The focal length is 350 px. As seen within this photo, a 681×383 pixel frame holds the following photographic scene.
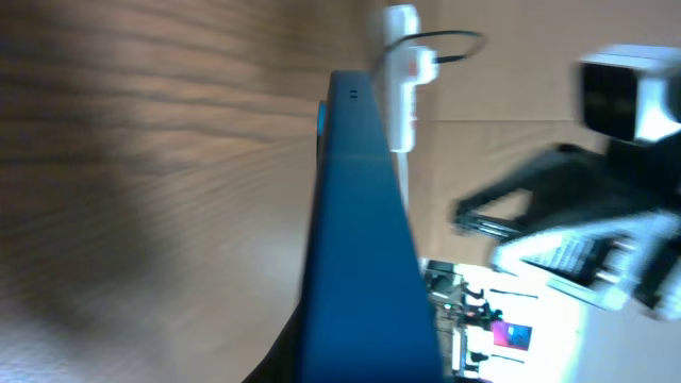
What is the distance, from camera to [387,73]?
49.0 centimetres

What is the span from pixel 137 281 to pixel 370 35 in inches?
14.72

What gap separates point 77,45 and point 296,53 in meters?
0.163

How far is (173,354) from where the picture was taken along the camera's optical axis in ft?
0.595

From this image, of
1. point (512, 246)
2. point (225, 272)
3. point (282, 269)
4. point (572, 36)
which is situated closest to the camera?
point (512, 246)

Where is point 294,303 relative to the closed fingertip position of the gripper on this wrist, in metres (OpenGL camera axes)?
(-0.041, -0.062, -0.200)

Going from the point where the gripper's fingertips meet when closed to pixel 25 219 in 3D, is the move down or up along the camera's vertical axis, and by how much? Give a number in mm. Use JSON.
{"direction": "up", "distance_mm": 24}

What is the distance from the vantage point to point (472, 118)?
2.808ft

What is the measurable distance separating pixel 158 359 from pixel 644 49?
0.289 meters

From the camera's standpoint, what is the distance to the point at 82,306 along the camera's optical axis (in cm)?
13.8

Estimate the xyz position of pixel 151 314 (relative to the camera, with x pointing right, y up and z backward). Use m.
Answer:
(-0.094, -0.060, -0.167)

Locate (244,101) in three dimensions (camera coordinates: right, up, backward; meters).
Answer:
(-0.063, 0.057, -0.218)

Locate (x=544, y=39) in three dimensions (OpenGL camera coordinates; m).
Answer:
(0.441, 0.335, -0.752)

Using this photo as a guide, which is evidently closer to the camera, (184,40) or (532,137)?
(184,40)

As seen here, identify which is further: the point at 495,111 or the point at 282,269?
the point at 495,111

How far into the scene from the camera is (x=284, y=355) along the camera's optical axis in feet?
0.202

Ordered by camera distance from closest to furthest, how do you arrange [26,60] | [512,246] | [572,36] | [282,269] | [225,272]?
[26,60] < [512,246] < [225,272] < [282,269] < [572,36]

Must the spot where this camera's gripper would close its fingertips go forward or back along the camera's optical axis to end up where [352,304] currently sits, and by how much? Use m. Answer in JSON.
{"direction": "back", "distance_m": 0.039}

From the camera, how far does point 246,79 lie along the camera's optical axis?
21.9 centimetres

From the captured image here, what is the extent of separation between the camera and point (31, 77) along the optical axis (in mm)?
117

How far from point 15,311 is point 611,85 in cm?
28.0

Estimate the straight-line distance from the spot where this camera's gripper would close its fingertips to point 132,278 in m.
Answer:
0.114

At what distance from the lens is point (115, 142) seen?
145 millimetres

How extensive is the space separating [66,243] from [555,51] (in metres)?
0.902

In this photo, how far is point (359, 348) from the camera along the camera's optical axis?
0.161ft

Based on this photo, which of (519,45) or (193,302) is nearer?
(193,302)

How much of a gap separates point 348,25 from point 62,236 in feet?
1.045
